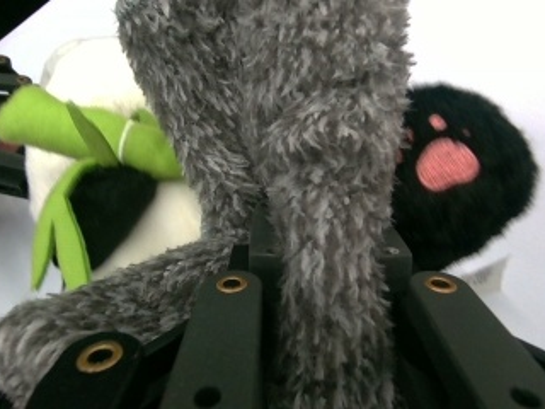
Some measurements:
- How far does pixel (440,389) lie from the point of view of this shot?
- It's roughly 2.4in from the lens.
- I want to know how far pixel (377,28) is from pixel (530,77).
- I'd say 7.5in.
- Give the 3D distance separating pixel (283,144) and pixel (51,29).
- Somewhere around 16.9in.
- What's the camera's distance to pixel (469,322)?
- Close to 2.4in.
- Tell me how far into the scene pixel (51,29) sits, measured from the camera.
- Somewhere near 15.5in.
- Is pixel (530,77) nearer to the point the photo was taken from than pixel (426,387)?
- no
